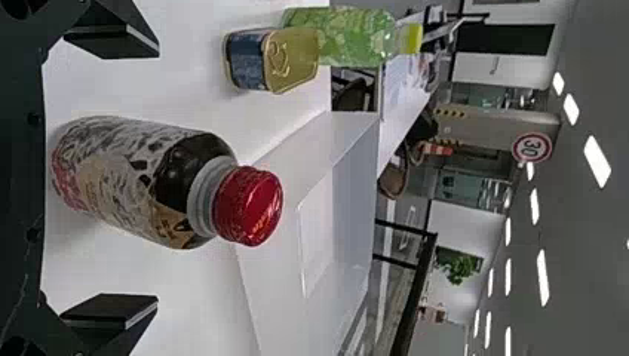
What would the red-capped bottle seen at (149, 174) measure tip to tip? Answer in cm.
13.0 centimetres
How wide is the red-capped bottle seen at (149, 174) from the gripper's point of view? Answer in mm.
59 millimetres
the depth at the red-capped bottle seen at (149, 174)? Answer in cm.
14.8 centimetres
